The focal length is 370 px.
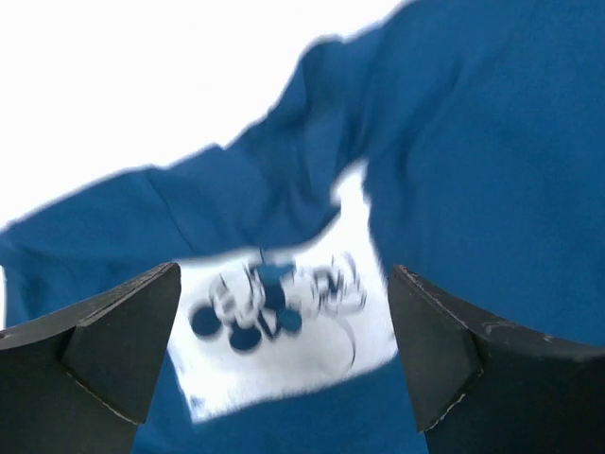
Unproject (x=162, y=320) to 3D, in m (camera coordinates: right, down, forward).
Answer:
(-0.047, 0.032, 0.132)

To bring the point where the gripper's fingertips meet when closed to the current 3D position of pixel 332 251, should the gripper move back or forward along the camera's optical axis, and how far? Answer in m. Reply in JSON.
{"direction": "forward", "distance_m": 0.148}

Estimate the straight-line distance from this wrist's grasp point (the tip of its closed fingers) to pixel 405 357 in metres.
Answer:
0.06

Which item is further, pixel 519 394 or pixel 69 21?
pixel 69 21

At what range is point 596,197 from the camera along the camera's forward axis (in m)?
0.30

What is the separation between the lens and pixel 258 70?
11.84 inches

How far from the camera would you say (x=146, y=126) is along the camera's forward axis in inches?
11.82

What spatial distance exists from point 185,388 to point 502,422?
0.28m

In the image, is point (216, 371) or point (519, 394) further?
point (216, 371)

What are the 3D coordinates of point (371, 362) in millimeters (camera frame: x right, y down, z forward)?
(61, 106, 296)

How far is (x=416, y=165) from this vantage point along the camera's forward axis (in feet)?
0.97

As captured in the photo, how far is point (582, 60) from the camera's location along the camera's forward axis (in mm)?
296

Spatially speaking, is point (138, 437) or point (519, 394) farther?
point (138, 437)

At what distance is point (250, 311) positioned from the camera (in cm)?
29.8

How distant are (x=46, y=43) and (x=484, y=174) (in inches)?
14.59

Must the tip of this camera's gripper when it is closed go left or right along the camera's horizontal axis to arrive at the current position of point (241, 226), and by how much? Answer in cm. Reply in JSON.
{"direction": "left", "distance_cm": 3.7}

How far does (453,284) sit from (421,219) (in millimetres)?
58

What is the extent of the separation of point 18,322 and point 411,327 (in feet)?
1.03

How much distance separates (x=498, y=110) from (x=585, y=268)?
5.79 inches

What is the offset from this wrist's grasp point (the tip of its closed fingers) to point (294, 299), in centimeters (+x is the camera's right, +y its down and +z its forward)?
(0.5, 3.8, 14.8)

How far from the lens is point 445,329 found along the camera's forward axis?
0.09 metres

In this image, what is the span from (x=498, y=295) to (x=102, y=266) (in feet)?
1.05

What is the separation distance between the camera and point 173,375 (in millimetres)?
299

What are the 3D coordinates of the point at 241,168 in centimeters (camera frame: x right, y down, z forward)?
(-4.2, -4.8, 29.2)

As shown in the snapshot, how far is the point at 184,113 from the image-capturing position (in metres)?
0.30
